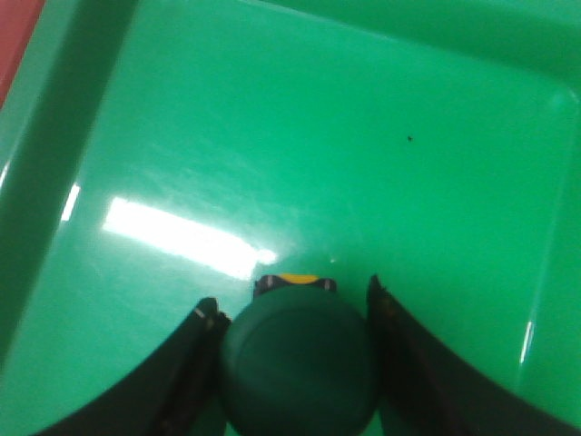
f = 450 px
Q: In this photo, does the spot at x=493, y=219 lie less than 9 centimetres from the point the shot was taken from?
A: Nope
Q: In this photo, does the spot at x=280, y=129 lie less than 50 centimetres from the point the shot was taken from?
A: Yep
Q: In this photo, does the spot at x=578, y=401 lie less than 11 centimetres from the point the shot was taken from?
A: Nope
